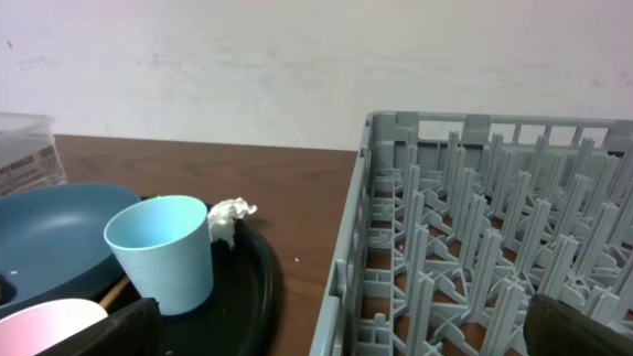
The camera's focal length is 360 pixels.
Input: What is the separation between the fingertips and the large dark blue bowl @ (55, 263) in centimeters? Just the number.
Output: 40.0
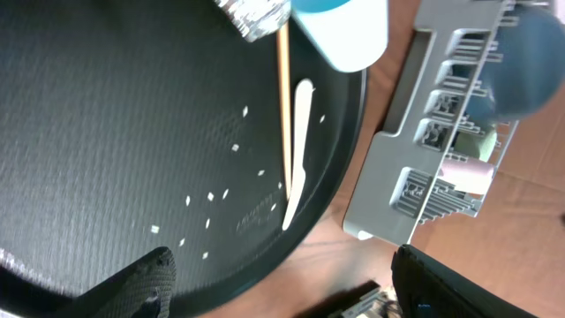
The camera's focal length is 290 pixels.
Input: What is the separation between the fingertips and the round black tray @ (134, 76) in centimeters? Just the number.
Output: 15.6
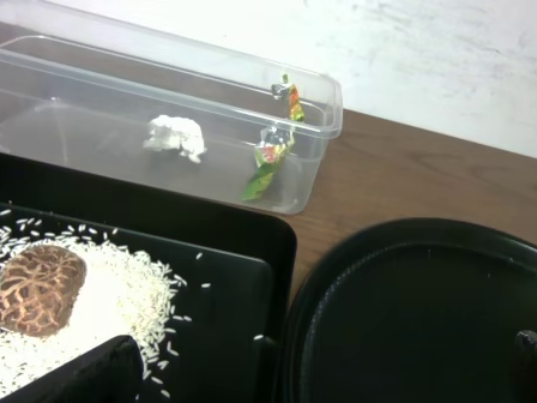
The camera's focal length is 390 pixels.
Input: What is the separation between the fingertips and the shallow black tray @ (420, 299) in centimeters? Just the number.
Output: 25.0
